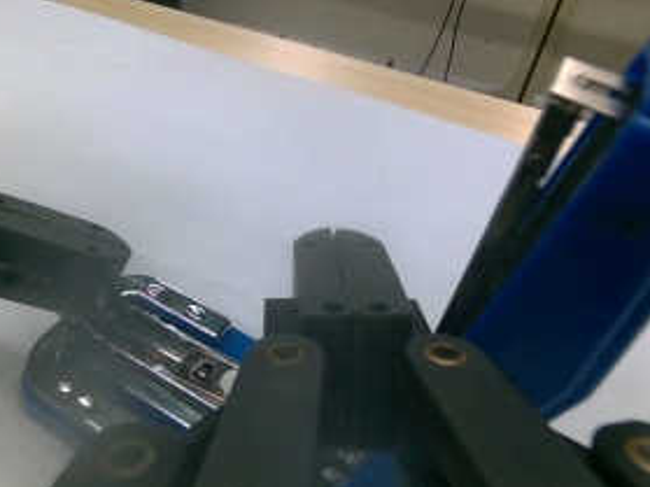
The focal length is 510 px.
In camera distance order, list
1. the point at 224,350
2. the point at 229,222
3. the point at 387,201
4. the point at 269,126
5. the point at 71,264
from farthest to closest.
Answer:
the point at 269,126 → the point at 387,201 → the point at 229,222 → the point at 224,350 → the point at 71,264

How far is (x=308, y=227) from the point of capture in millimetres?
231

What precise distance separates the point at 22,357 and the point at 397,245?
154mm

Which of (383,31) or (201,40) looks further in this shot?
(383,31)

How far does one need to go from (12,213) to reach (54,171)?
0.409 ft

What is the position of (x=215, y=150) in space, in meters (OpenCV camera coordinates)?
(-0.059, -0.050, 0.268)

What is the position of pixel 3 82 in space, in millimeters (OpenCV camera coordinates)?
(-199, -100, 297)

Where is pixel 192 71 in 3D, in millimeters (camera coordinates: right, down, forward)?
(-89, -116, 333)

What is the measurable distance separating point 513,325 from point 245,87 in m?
0.283

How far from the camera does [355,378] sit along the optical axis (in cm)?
7.6

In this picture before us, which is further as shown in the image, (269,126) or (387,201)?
(269,126)

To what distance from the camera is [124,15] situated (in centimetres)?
44.6

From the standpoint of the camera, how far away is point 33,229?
129mm

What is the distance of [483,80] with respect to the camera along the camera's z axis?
54.19 inches

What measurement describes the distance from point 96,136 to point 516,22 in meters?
1.255

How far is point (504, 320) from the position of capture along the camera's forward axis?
2.95 inches

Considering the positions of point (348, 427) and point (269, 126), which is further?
point (269, 126)

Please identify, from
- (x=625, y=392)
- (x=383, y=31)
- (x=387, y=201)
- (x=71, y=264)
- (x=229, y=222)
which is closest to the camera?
(x=71, y=264)

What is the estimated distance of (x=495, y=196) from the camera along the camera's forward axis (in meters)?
0.263

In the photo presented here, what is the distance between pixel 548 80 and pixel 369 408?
143.1 centimetres

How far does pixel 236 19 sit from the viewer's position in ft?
4.868

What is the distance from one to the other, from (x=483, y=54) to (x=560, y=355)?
141.0 centimetres

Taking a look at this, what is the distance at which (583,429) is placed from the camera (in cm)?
17.3
